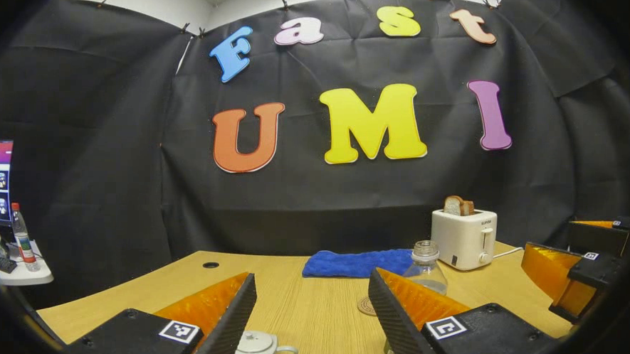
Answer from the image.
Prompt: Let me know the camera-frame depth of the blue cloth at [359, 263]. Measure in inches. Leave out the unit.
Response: 21.5

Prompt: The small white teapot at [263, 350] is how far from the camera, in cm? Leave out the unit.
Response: 18.3

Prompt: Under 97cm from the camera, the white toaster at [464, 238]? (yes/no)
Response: Yes

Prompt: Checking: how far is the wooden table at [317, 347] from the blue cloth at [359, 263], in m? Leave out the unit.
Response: 0.326

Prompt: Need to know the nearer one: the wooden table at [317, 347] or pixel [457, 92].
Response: wooden table at [317, 347]

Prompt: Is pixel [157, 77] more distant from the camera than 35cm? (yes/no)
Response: Yes

